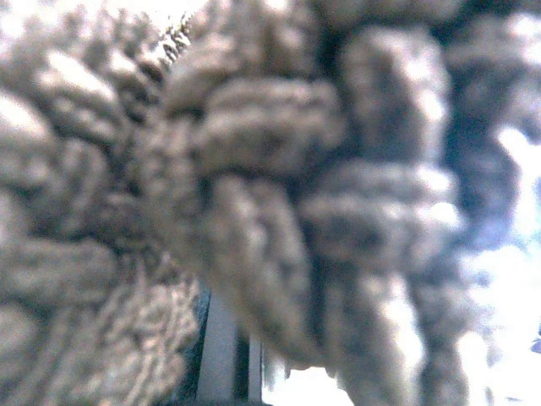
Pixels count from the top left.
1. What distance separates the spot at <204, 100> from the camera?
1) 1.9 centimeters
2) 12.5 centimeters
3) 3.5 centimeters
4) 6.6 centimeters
4
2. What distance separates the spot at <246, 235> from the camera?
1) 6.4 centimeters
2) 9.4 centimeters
1
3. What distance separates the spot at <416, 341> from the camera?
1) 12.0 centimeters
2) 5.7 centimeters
2
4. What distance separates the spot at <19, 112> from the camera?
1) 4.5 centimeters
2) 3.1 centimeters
1
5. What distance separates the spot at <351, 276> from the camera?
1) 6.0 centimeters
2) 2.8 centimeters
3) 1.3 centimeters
1
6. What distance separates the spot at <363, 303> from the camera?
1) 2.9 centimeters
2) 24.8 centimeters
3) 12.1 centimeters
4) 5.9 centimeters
4
